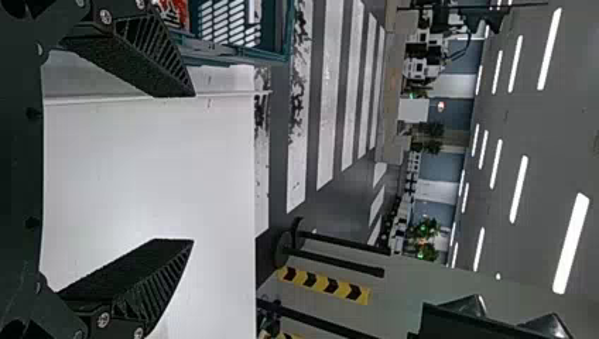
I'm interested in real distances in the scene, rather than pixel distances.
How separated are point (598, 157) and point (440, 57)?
6.447 meters

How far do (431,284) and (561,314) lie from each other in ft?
2.939

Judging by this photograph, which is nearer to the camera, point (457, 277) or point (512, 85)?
point (457, 277)

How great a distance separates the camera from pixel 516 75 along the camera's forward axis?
6818 mm

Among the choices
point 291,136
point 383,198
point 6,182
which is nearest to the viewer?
point 6,182

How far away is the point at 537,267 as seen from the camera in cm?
419.7

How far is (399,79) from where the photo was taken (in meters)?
7.187

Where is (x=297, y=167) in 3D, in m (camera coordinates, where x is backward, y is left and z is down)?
(-2.788, 0.021, -0.006)

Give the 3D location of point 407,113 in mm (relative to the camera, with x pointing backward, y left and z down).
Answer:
(-8354, -2945, -1488)

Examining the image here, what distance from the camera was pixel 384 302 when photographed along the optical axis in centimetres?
235.1

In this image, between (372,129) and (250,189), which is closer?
(250,189)

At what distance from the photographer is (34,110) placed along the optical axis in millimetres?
127

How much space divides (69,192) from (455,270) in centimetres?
313.8

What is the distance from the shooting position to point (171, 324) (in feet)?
1.625

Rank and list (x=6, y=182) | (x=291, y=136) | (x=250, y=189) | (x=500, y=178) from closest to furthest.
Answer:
(x=6, y=182) < (x=250, y=189) < (x=291, y=136) < (x=500, y=178)

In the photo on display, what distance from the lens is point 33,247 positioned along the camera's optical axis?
124 millimetres

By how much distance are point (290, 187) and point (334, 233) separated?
1826 millimetres

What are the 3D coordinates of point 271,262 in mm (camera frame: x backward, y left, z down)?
(-2574, 233, 791)

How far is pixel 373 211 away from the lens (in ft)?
24.201

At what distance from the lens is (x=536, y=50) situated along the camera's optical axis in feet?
18.661

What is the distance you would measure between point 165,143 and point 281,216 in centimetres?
223.9

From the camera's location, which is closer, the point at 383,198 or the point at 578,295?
the point at 578,295

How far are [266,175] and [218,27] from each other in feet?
6.089
